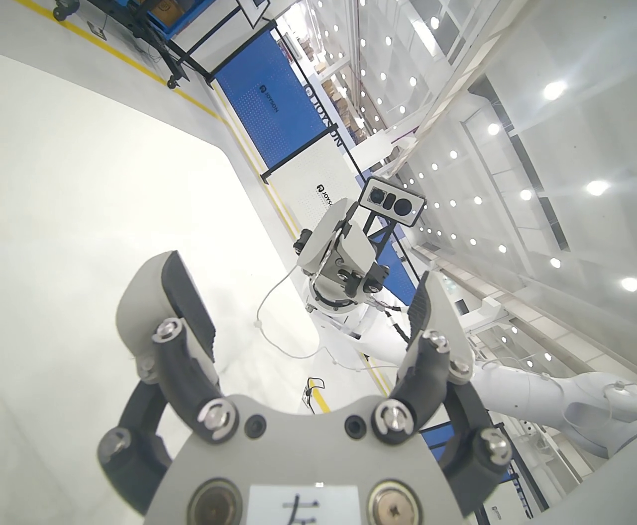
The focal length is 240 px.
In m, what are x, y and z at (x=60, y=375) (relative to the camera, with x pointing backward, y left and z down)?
(-0.164, 0.187, 0.085)

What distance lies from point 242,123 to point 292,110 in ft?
2.208

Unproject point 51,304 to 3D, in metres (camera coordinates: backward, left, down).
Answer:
(-0.177, 0.208, 0.034)

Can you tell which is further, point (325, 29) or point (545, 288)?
point (325, 29)

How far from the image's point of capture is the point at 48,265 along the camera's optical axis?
186 millimetres

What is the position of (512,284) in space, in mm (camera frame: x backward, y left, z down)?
(-6403, -5685, 599)

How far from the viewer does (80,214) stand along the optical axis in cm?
22.8

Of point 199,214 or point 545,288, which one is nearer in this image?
point 199,214

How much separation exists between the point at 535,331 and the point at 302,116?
22.030ft

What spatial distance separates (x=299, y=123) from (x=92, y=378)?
326.9cm

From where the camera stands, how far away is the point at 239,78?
2.854 m

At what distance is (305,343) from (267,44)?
353.7 centimetres

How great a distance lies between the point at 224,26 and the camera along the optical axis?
2.343 m

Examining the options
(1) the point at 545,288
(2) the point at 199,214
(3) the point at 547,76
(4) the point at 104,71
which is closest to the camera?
(2) the point at 199,214

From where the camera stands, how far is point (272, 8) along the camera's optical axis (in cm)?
239.1

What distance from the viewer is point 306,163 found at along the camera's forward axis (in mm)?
3030

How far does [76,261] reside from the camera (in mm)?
208

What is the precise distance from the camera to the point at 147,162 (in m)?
0.348

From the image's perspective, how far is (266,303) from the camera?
490 millimetres

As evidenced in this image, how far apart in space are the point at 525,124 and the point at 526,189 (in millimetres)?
1380

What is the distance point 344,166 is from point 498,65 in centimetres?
479.2

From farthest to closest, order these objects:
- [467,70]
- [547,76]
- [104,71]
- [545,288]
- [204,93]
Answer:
1. [545,288]
2. [467,70]
3. [547,76]
4. [204,93]
5. [104,71]

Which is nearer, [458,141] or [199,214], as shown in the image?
[199,214]
